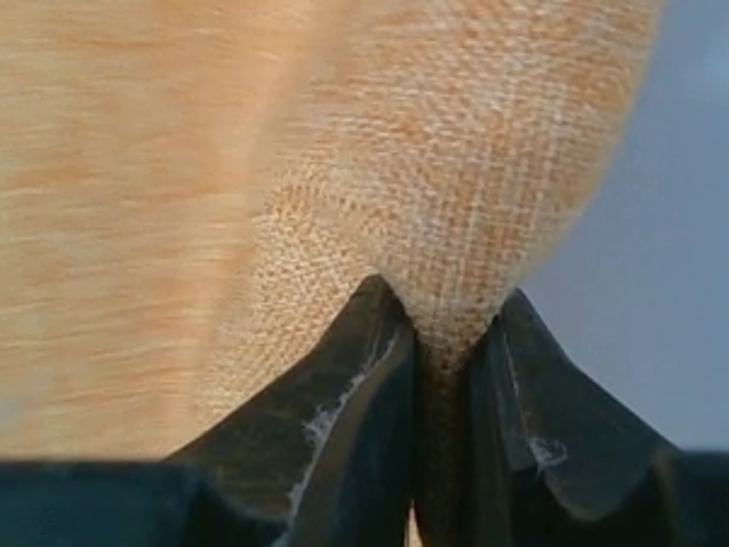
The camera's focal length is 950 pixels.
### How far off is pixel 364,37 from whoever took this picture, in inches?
About 5.3 inches

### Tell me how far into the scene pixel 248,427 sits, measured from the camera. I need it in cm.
About 8.8 centimetres

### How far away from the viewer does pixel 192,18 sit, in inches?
About 8.3 inches

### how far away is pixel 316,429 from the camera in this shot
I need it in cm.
About 8.8 centimetres

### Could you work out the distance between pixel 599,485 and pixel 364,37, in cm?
About 8.2 centimetres

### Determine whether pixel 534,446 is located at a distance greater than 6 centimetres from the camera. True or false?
True

